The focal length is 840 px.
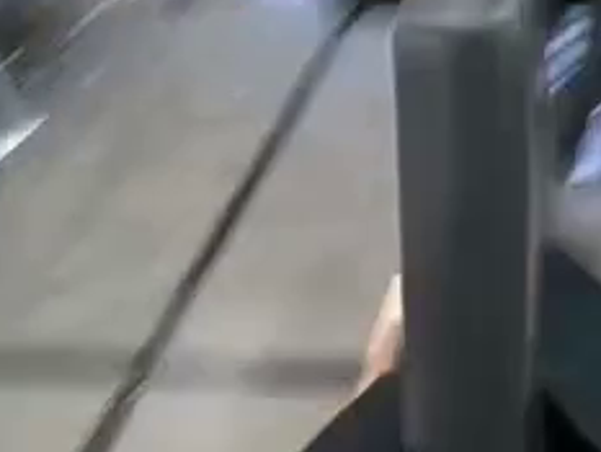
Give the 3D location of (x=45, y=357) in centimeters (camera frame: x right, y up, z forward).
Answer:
(-72.2, -38.1, 248.6)

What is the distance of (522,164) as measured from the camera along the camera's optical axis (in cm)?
6.9

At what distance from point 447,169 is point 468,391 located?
0.02 meters

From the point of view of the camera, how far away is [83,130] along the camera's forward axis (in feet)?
12.41

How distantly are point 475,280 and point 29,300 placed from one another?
283.2 cm

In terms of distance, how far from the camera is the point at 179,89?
3.92m

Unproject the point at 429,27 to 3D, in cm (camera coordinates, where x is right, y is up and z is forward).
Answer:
(1.1, 1.6, 6.7)

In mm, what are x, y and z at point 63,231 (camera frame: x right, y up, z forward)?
(-823, -24, 3080)

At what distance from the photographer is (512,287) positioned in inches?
2.82

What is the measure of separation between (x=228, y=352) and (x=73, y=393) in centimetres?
42.4

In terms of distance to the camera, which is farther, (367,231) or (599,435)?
(367,231)

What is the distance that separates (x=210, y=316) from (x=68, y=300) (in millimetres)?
511

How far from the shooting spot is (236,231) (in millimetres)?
2834

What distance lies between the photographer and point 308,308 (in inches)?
94.32

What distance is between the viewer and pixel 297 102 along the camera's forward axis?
355.3 cm

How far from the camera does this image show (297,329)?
2.33 meters

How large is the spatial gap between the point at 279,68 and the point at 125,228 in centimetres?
124.3

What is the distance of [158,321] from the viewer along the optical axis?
2502mm

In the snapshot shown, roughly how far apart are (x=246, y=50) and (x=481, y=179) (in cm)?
416.0
